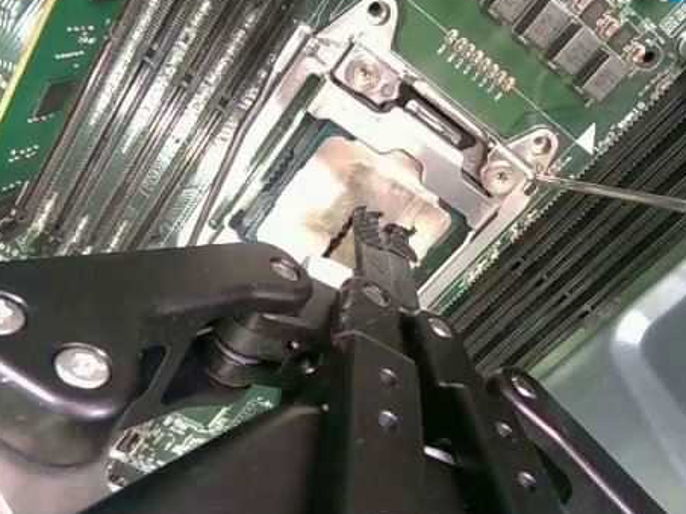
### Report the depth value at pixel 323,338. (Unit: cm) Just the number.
11.3

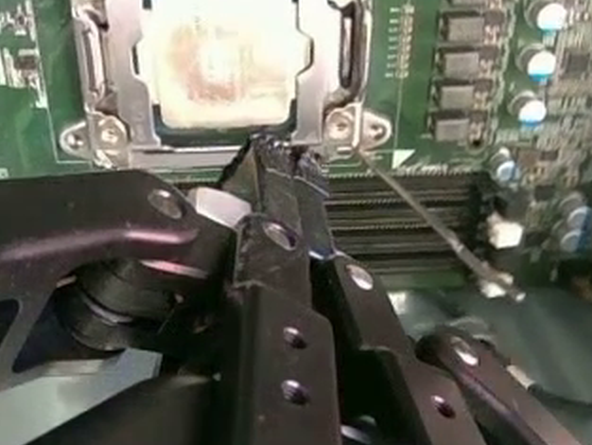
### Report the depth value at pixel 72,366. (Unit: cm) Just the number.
10.2

